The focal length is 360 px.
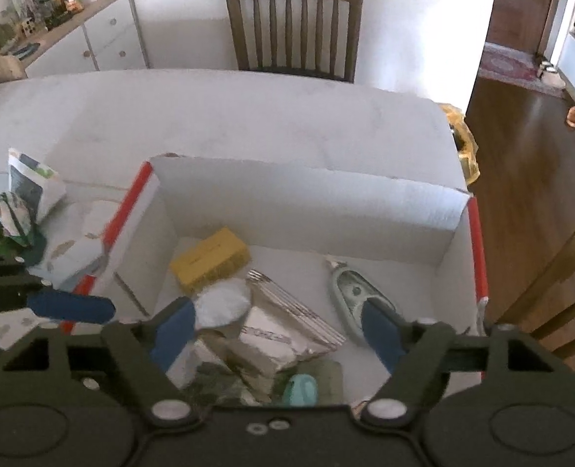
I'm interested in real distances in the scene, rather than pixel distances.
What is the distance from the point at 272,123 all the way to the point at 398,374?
1.543 feet

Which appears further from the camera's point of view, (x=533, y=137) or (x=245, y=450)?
(x=533, y=137)

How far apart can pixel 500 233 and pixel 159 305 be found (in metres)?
1.379

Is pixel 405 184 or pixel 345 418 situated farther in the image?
pixel 405 184

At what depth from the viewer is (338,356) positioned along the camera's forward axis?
0.302 metres

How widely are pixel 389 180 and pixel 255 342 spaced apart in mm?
163

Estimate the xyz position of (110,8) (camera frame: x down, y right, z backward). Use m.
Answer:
(-0.784, -0.618, -0.989)

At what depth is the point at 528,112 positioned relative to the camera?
1813 millimetres

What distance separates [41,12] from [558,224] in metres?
2.245

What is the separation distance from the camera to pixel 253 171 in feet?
0.984

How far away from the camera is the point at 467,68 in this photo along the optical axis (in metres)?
1.116

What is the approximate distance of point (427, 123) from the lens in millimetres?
497

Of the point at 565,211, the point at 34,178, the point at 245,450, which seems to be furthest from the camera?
the point at 565,211

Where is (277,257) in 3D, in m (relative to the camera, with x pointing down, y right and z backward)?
(0.024, -0.010, -0.365)

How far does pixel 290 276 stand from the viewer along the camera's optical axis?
0.351m

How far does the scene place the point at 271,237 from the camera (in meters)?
0.360

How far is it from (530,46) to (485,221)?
2.038 metres

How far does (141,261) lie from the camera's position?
1.005ft

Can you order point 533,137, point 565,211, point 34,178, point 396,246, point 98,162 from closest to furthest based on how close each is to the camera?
point 396,246, point 34,178, point 98,162, point 565,211, point 533,137

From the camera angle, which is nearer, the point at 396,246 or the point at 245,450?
the point at 245,450

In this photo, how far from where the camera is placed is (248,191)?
0.318 metres

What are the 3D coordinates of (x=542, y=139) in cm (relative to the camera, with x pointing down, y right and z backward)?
(-51.4, 145.2, -165.6)

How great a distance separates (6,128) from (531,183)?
1.966 meters
